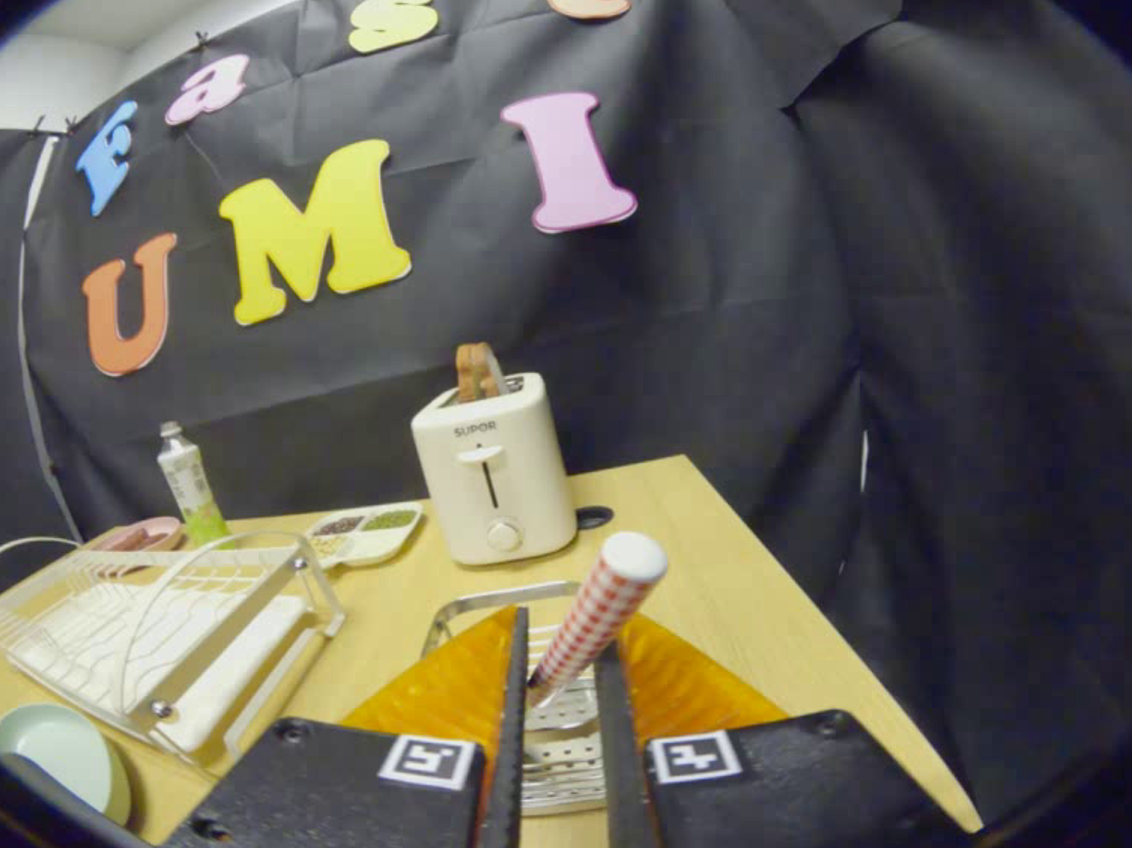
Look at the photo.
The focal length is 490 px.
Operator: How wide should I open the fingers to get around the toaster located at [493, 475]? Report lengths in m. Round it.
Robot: Around 0.12 m
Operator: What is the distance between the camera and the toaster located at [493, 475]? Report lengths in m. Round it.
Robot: Around 0.40 m
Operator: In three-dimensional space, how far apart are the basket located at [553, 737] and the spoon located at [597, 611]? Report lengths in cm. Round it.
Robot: Around 16 cm
